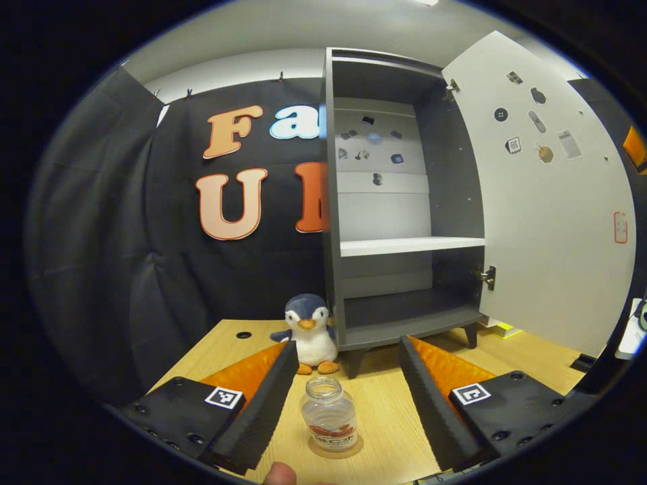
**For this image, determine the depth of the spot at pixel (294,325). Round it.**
45 centimetres

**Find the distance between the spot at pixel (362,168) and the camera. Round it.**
66 centimetres

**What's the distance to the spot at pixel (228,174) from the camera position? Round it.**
82 centimetres

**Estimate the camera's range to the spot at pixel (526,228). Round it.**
27 centimetres

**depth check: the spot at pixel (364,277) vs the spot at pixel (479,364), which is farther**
the spot at pixel (364,277)

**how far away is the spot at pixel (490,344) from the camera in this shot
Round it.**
40 centimetres

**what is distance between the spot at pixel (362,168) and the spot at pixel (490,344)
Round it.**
74 centimetres

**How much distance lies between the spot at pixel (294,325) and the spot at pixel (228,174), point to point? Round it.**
74 centimetres

